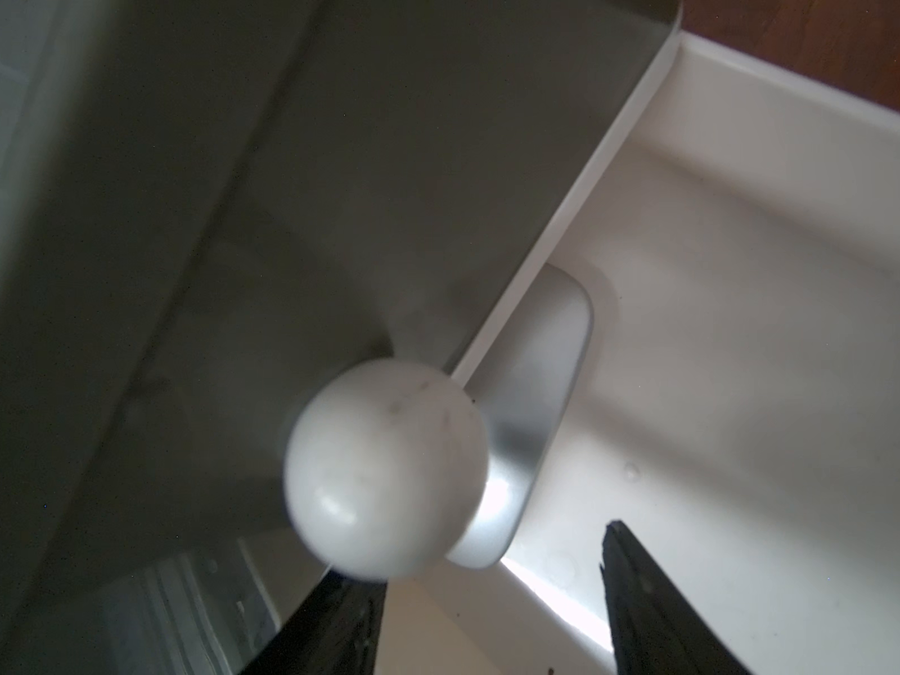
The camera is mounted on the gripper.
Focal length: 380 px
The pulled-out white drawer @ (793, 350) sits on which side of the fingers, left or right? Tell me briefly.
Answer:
Horizontally, the pulled-out white drawer @ (793, 350) is offset from the gripper to the right.
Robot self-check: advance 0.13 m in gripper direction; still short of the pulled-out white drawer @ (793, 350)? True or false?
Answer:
false
